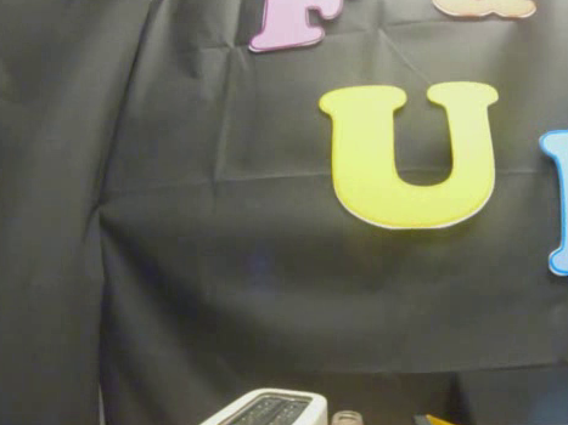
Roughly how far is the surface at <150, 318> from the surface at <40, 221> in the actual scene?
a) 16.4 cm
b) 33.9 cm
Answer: b)
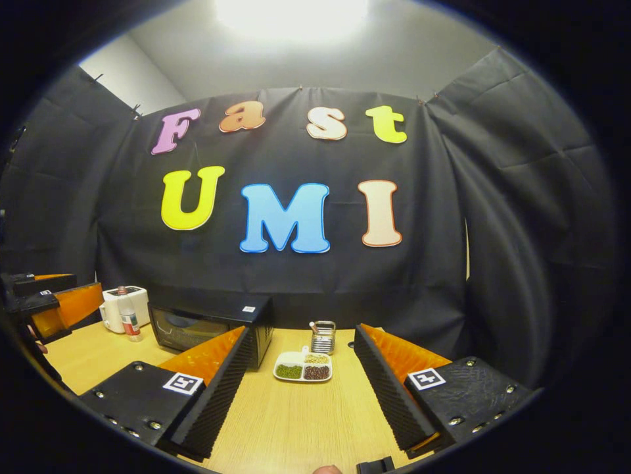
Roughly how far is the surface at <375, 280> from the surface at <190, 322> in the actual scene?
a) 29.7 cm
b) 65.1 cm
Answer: b)
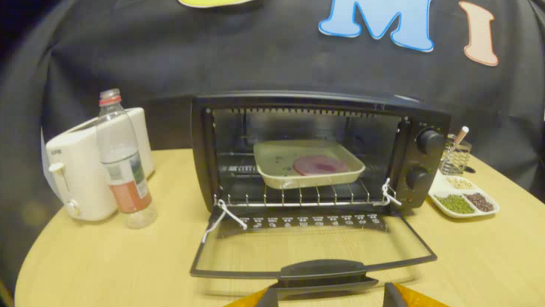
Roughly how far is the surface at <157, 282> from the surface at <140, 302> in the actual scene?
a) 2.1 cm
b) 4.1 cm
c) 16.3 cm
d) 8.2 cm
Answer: b)
